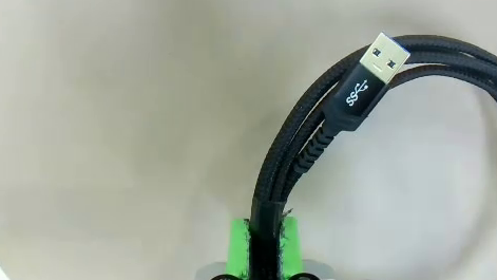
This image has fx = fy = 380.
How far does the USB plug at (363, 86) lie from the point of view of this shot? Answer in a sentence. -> The USB plug at (363, 86) lies at roughly 0.119 m from the camera.
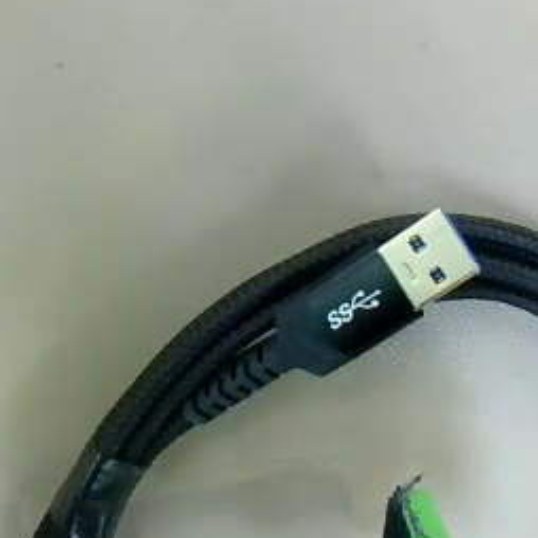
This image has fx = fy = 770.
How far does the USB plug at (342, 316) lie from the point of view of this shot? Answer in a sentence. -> The USB plug at (342, 316) lies at roughly 0.126 m from the camera.
